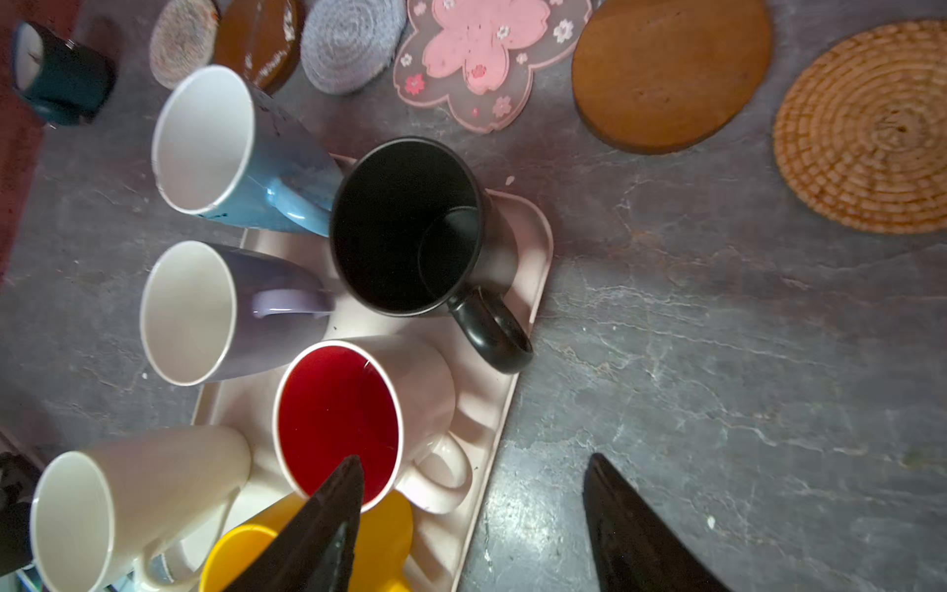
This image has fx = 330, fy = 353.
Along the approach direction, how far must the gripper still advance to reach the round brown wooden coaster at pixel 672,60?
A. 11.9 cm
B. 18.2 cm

B.

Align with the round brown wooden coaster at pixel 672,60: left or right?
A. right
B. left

A.

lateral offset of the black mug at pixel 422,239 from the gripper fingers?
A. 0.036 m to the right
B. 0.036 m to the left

B.

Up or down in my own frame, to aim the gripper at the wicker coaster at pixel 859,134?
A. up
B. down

A.

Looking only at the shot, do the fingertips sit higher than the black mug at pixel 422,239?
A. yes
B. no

B.

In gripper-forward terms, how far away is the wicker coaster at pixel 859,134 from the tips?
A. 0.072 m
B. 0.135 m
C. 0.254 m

B.

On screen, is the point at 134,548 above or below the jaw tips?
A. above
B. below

B.

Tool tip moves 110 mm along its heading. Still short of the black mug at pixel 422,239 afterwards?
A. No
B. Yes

B.

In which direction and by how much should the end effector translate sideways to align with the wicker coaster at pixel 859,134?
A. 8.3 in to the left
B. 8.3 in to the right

B.

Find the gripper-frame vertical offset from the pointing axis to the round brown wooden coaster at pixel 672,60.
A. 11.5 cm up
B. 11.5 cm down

A.

